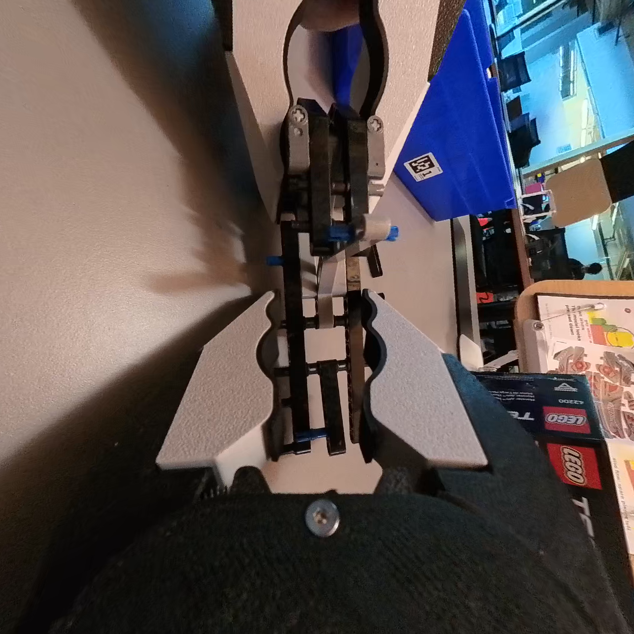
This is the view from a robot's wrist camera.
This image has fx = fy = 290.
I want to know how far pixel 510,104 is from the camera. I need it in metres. 4.357
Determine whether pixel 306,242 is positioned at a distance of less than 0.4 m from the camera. yes
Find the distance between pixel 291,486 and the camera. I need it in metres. 0.152
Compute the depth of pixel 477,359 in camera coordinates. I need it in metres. 0.524
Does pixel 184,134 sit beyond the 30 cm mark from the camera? no
